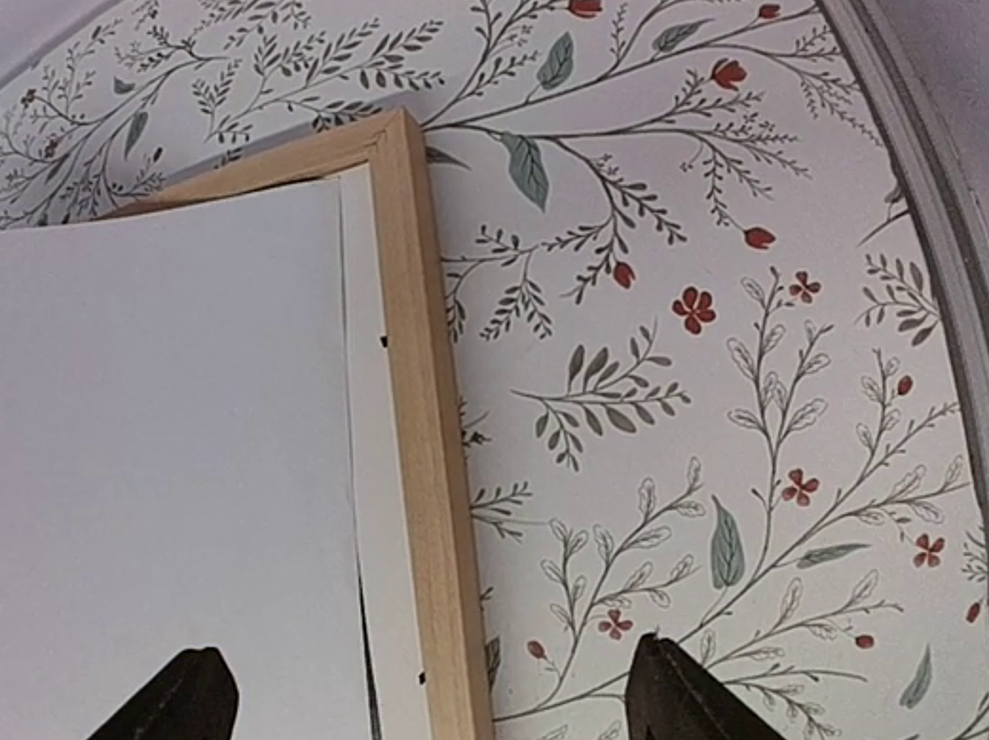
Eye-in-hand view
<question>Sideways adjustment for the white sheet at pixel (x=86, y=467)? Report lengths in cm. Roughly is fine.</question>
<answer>left: 16</answer>
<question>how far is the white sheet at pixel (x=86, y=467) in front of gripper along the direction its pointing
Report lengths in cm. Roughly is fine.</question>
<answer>17</answer>
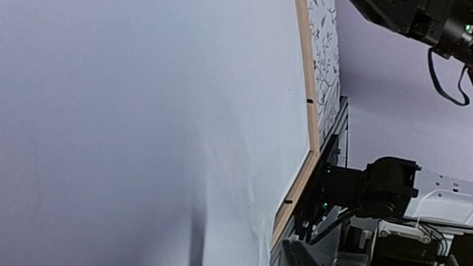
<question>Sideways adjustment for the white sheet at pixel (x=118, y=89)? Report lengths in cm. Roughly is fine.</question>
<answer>left: 5</answer>
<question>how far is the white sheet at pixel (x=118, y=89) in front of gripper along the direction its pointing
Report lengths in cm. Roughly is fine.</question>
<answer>5</answer>
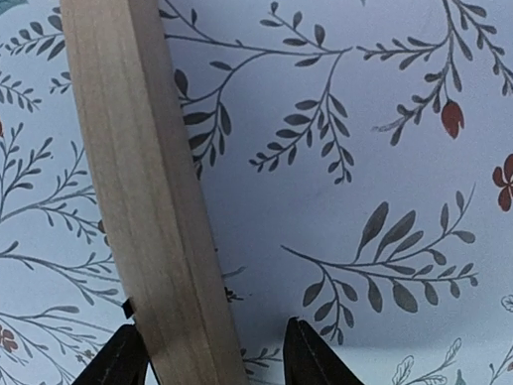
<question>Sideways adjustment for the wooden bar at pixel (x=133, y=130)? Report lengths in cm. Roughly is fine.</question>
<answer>left: 2</answer>
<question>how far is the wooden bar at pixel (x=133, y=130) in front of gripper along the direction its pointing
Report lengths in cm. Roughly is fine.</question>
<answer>1</answer>
